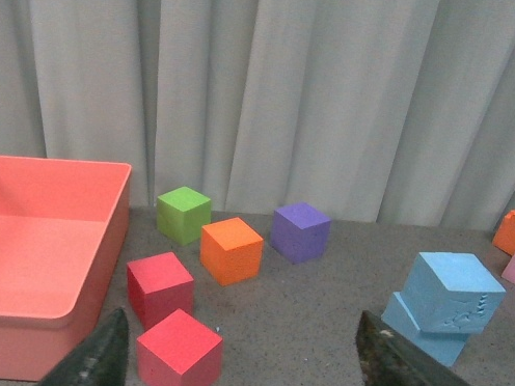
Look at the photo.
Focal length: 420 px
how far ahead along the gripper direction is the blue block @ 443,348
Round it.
Approximately 25 cm.
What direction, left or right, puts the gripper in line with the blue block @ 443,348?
Going by the photo, right.
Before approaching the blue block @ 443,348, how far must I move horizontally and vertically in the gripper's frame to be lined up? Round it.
You'd move 25 cm to the right and 24 cm down.
